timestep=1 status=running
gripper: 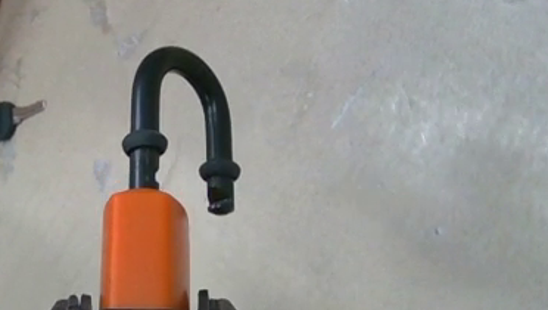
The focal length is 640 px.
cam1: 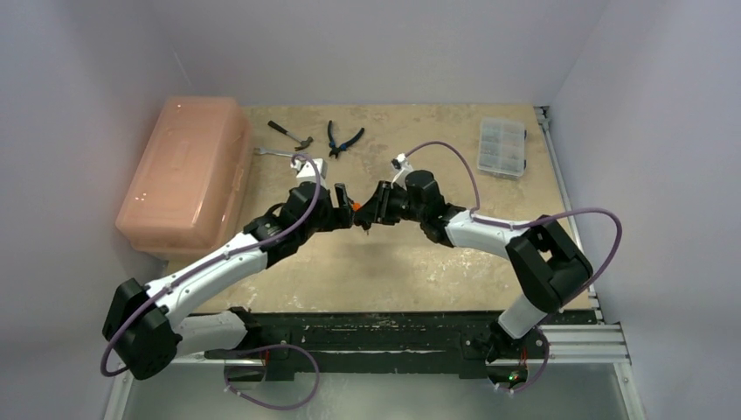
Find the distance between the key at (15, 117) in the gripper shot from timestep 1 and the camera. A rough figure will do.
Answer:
405 millimetres
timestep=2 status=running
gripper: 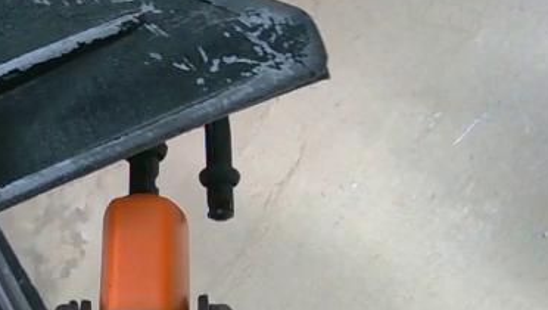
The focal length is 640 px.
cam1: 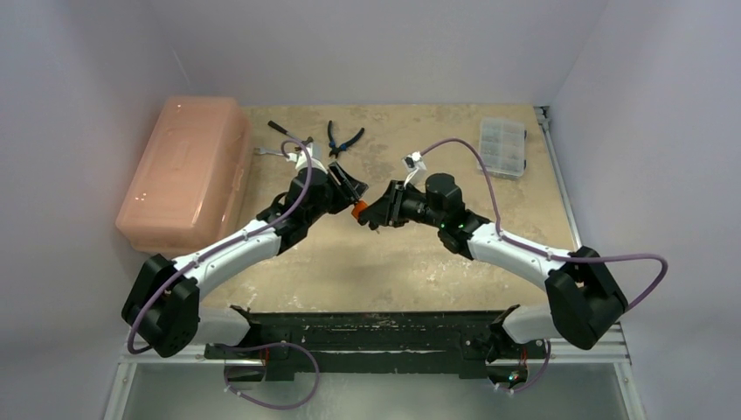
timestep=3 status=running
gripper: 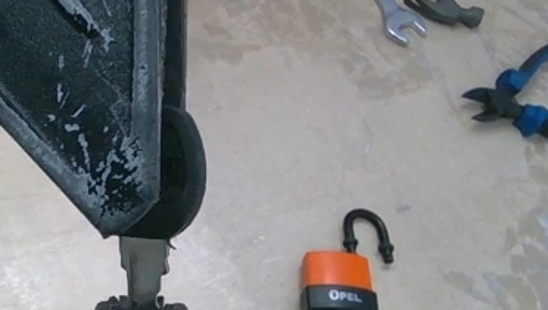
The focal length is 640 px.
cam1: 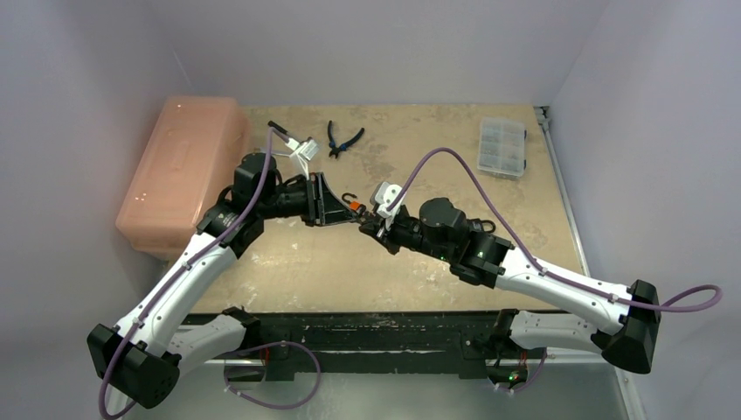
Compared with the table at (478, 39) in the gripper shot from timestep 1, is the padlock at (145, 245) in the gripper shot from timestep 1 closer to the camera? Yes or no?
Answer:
yes
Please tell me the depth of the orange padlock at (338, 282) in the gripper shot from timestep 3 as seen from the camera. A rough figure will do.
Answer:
413 millimetres
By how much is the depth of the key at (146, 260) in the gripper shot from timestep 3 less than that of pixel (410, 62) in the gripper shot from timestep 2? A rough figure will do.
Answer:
210 millimetres
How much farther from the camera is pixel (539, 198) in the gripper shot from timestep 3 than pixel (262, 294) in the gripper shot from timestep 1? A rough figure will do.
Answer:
251 millimetres
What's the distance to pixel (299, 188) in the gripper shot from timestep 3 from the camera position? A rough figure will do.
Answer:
472 millimetres
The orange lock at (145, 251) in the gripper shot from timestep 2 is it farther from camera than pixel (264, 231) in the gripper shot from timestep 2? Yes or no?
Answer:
no
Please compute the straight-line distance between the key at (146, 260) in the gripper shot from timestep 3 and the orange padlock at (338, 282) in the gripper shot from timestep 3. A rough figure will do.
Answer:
298 millimetres
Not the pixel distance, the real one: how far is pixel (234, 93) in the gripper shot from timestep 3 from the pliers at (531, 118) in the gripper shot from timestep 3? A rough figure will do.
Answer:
228 millimetres
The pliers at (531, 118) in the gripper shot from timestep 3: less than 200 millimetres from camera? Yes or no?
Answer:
no
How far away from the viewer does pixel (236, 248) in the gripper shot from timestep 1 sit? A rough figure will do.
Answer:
279 millimetres
